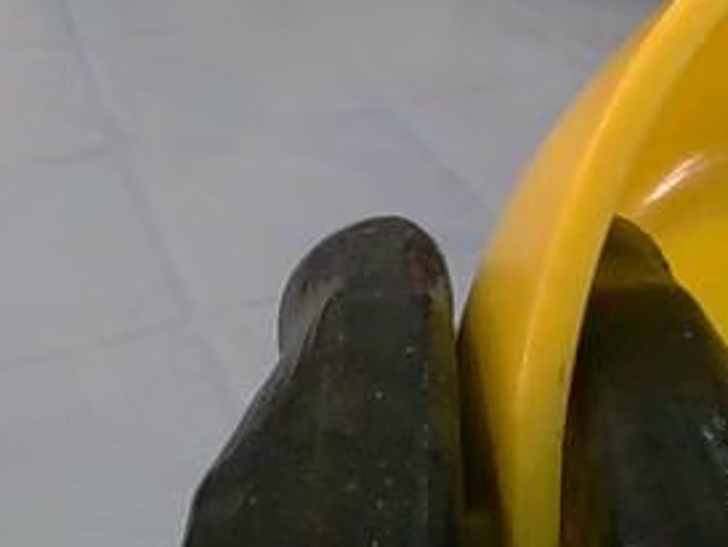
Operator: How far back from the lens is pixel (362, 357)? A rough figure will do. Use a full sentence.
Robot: Pixel (362, 357) sits 0.07 meters from the camera.
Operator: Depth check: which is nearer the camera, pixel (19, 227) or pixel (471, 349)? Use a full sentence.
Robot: Between pixel (19, 227) and pixel (471, 349), the one closer to the camera is pixel (471, 349).
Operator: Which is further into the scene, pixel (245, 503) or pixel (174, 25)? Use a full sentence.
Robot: From the camera's viewpoint, the farther of pixel (245, 503) and pixel (174, 25) is pixel (174, 25).
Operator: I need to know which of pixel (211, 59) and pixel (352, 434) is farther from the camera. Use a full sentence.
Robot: Measured from the camera, the farther of pixel (211, 59) and pixel (352, 434) is pixel (211, 59).
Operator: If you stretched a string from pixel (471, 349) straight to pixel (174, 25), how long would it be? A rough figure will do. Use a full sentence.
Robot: The actual distance between pixel (471, 349) and pixel (174, 25) is close to 0.42 meters.
